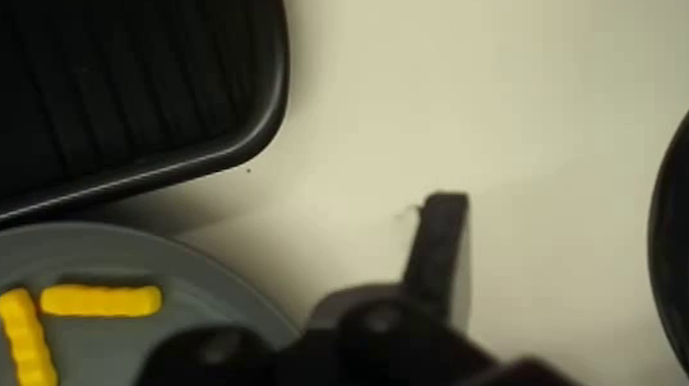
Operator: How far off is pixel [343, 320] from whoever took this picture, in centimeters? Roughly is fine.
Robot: The depth of pixel [343, 320] is 12 centimeters.
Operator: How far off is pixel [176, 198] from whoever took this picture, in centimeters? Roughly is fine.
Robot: The depth of pixel [176, 198] is 47 centimeters.
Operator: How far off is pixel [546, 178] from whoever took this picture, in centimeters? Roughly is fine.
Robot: The depth of pixel [546, 178] is 43 centimeters.
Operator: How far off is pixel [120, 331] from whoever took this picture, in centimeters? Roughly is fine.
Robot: The depth of pixel [120, 331] is 48 centimeters.
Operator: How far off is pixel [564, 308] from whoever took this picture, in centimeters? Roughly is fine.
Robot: The depth of pixel [564, 308] is 44 centimeters.
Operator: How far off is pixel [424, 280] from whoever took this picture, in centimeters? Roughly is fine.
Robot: The depth of pixel [424, 280] is 13 centimeters.
